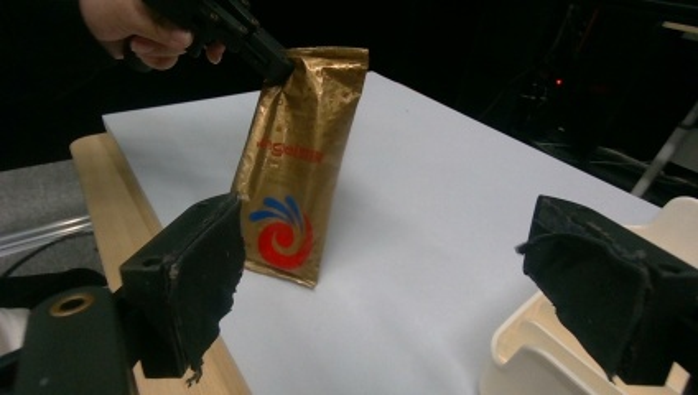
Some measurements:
| distance from camera to the pouch | 29.1 cm. |
| estimated depth of point 203,193 | 38.0 cm. |
